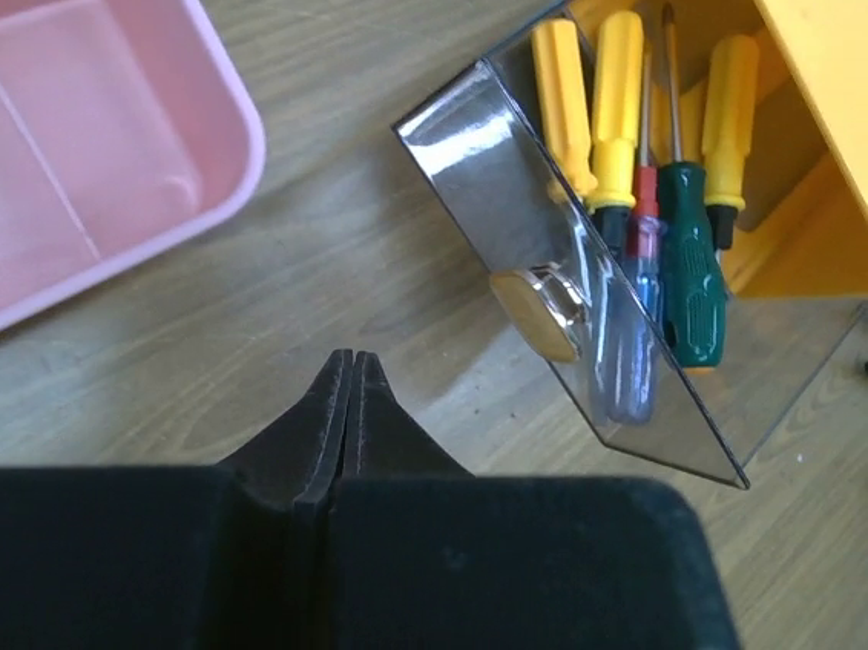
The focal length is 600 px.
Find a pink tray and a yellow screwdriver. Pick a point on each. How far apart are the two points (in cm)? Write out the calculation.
Pink tray: pixel (75, 129), depth ≈ 24.7 cm
Yellow screwdriver: pixel (733, 75), depth ≈ 26.0 cm
Offset in the image plane ≈ 28.2 cm
Depth offset = 26.0 − 24.7 = 1.3 cm
Total distance = √(offset in the image plane² + depth offset²) = √(28.2² + 1.3²) = 28.2 cm
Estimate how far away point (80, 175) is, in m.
0.246
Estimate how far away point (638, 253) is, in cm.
24.0
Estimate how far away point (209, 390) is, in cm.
26.4
